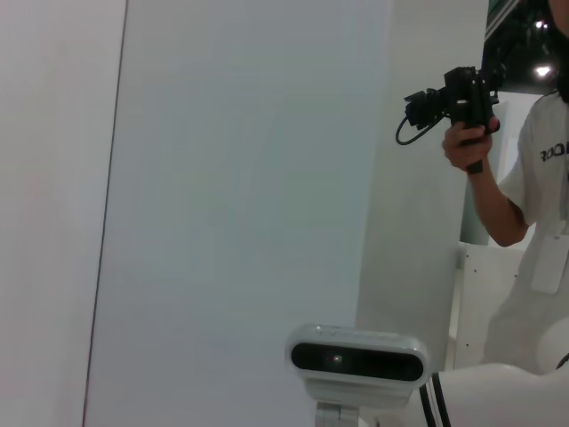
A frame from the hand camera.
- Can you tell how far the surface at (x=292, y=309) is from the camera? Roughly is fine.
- about 79 cm
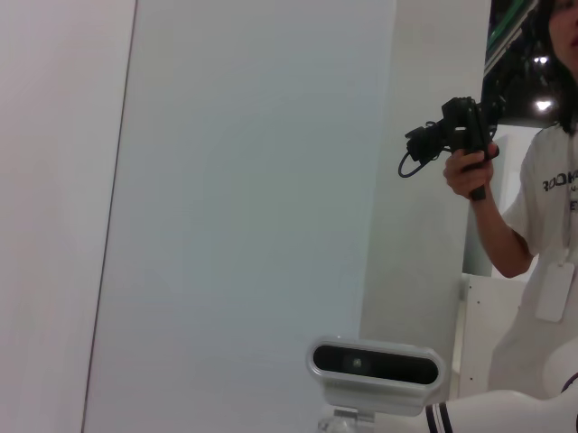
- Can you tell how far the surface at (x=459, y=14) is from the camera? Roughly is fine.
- about 196 cm
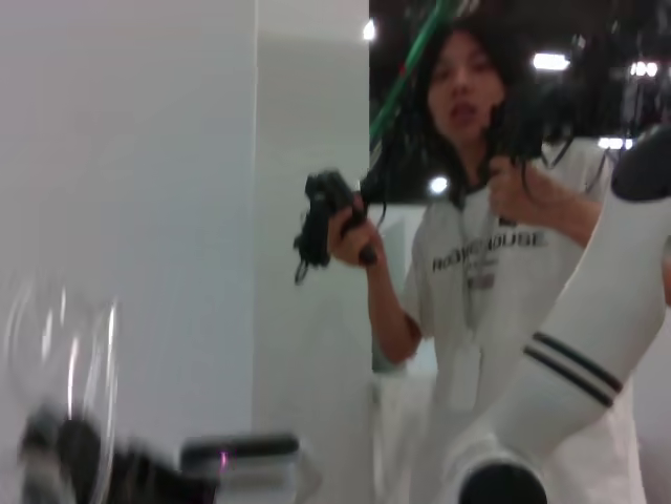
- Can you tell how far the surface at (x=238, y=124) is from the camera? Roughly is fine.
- about 85 cm
